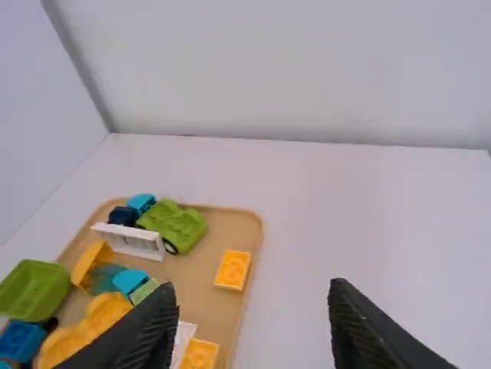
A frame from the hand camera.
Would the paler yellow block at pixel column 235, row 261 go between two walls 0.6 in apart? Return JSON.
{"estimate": false}
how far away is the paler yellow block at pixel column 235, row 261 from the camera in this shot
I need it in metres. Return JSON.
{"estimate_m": 0.358}
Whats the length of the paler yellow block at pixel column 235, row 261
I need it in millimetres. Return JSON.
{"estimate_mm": 48}
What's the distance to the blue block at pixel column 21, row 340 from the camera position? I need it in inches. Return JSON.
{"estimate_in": 12.2}
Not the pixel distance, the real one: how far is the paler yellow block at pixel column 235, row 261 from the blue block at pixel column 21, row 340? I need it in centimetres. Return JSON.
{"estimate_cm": 23.8}
